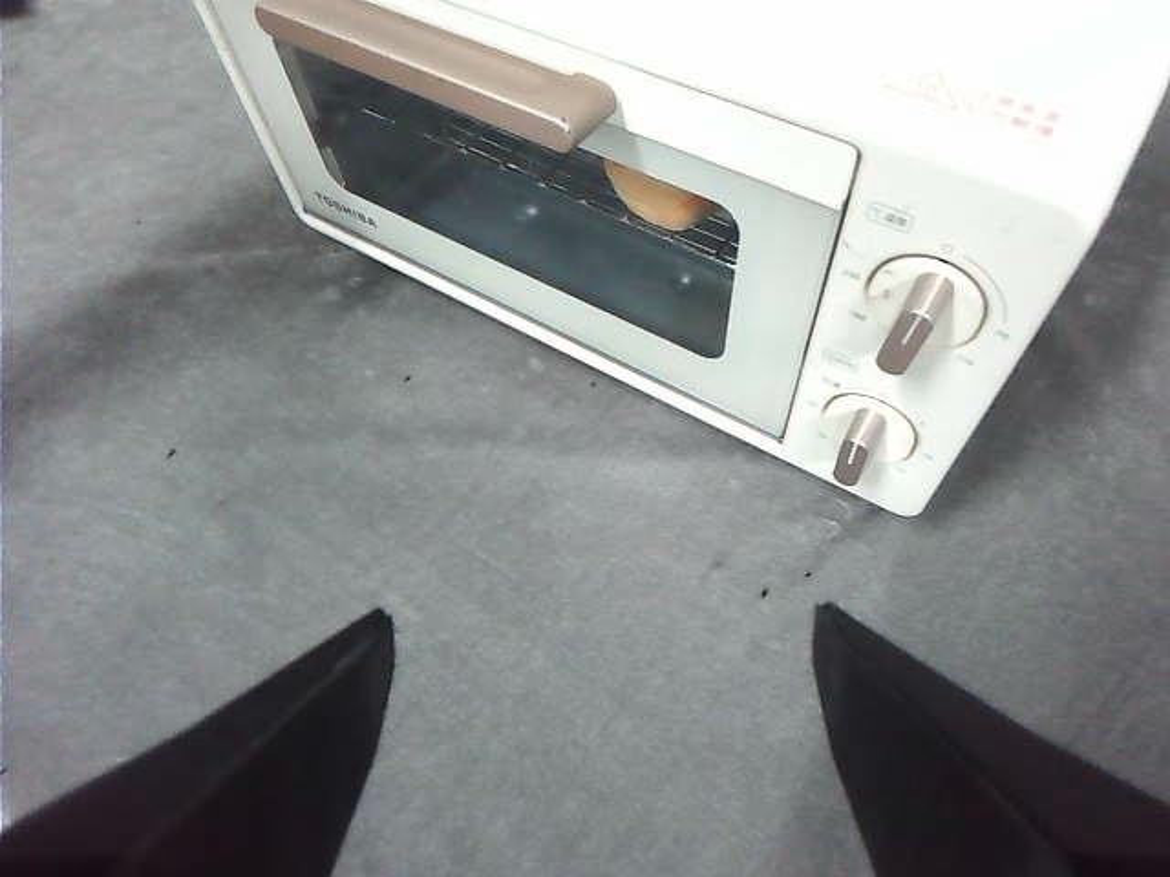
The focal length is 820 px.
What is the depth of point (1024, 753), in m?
0.080
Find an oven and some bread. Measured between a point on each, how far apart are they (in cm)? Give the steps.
Oven: at (768, 220), depth ≈ 27.3 cm
Bread: at (662, 200), depth ≈ 33.4 cm
Difference in the image plane ≈ 3.9 cm
Depth difference = 33.4 − 27.3 = 6.1 cm
Total distance = √(difference in the image plane² + depth difference²) = √(3.9² + 6.1²) = 7.2 cm
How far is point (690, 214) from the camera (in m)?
0.339
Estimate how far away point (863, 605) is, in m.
0.368
